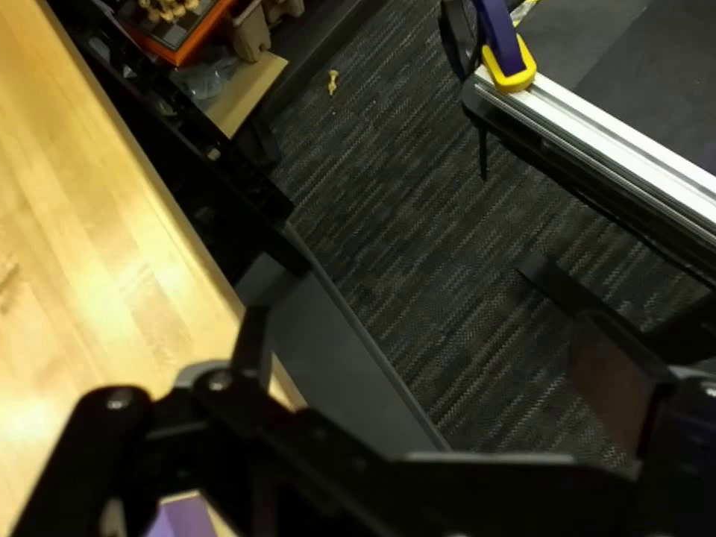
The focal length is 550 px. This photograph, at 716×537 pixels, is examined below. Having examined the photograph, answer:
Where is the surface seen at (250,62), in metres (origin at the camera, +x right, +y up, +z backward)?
(-0.244, 0.466, -1.222)

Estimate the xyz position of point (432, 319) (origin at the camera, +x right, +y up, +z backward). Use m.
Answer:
(0.162, -0.112, -1.210)

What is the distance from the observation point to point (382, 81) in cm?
138.2

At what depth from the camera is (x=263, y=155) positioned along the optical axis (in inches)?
50.16

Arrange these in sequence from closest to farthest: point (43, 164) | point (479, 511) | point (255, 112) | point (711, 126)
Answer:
point (479, 511) → point (711, 126) → point (43, 164) → point (255, 112)

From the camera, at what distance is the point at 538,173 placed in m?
1.233

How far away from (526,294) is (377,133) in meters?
0.521

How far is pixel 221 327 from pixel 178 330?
29 millimetres

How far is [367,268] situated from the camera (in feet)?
4.157

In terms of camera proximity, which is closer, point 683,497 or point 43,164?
point 683,497

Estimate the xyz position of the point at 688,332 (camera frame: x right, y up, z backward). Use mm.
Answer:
(448, -87, -775)

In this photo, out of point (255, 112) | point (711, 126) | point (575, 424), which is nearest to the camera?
point (711, 126)

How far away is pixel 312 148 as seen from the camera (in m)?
1.377

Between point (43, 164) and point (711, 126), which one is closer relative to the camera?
point (711, 126)

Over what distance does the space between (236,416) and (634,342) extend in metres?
0.099

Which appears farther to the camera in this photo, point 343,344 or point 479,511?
point 343,344

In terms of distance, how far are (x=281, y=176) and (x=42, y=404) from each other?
1.094 metres

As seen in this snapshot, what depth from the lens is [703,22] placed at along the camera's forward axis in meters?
0.368

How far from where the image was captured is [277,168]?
54.18 inches

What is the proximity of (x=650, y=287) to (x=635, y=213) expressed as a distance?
0.856 metres

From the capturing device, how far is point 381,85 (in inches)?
54.31

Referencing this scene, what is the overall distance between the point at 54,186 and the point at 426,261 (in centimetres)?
94.8

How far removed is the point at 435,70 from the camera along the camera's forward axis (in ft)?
4.450
